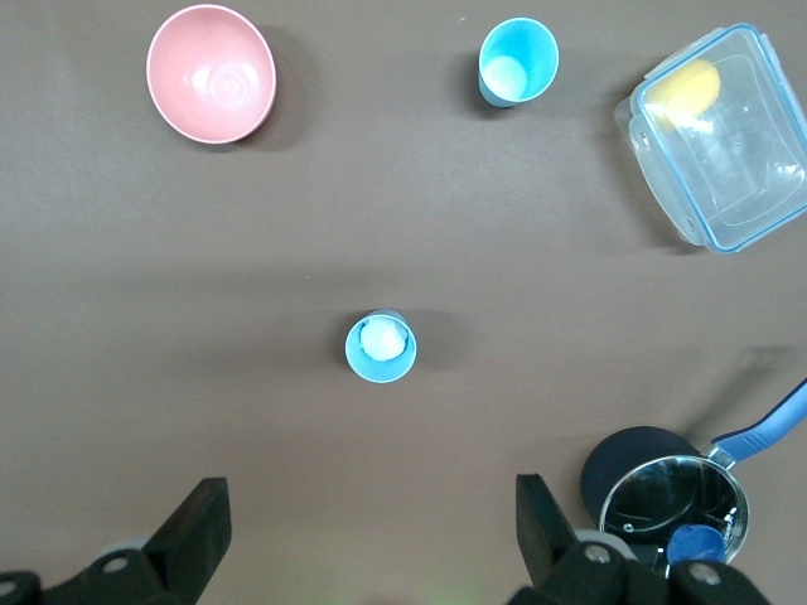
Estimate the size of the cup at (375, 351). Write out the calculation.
Physical size ~ 8.1 cm
Edge pixels: (352, 367), (410, 328)
Apparent size = sqrt((410 - 352)**2 + (367 - 328)**2) = 70 px
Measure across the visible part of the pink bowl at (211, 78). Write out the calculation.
Physical size ~ 13.3 cm
Edge pixels: (146, 73), (275, 73)
Apparent size = 275 - 146 = 129 px
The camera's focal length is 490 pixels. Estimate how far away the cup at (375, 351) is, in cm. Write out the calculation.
Depth = focal length * physical size / apparent size = 490 * 8.1 / 70 = 56.7 cm
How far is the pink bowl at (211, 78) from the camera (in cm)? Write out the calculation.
Depth = focal length * physical size / apparent size = 490 * 13.3 / 129 = 50.5 cm
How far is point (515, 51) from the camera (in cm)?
52.1
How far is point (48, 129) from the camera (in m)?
0.563
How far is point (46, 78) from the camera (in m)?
0.552
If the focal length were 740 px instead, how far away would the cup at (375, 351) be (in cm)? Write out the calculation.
Depth = focal length * physical size / apparent size = 740 * 8.1 / 70 = 85.6 cm
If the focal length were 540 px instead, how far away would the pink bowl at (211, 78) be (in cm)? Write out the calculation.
Depth = focal length * physical size / apparent size = 540 * 13.3 / 129 = 55.7 cm
